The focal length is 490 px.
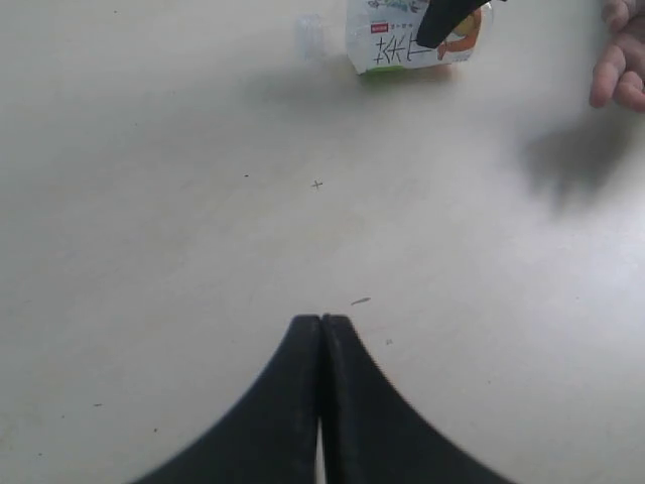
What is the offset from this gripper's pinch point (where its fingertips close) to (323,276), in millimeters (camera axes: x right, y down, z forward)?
(0, 7, 217)

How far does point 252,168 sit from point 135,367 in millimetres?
173

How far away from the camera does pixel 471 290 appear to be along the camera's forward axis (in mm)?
340

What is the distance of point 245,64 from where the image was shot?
1.582 feet

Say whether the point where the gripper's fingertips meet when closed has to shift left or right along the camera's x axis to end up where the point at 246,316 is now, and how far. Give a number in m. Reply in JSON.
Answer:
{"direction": "left", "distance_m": 0.049}

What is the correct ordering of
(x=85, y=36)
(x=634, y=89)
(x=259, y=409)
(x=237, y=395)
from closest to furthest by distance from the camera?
(x=259, y=409) < (x=237, y=395) < (x=634, y=89) < (x=85, y=36)

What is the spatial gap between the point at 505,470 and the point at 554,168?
25.5 cm

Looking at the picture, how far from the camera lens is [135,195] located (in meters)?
0.368

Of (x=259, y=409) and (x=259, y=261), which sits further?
(x=259, y=261)

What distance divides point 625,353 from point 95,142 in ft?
1.344

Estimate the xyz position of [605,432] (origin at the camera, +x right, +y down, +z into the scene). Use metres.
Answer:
(0.164, 0.123, 0.289)

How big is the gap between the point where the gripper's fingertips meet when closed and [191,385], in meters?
0.192

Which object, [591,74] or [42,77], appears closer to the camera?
[42,77]

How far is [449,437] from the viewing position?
0.279 meters

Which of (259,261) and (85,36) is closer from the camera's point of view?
(259,261)

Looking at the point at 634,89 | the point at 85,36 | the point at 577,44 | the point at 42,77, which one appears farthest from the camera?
the point at 577,44

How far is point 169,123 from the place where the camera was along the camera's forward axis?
420 millimetres

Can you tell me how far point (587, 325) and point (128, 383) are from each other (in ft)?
0.951

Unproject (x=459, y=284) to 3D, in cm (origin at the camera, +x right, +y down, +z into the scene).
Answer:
(9.5, 4.5, 34.3)

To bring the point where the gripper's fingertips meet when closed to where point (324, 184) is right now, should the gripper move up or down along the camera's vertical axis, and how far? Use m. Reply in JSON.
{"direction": "up", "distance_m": 0.060}

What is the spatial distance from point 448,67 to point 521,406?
1.119 feet

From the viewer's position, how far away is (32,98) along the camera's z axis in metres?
0.424

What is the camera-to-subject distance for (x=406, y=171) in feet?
1.337

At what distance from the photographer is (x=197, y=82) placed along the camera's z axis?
458mm

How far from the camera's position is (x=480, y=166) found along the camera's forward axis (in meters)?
0.418

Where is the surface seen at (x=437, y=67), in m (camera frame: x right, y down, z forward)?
(0.119, -0.155, 0.506)

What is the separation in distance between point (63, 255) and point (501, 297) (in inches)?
11.56
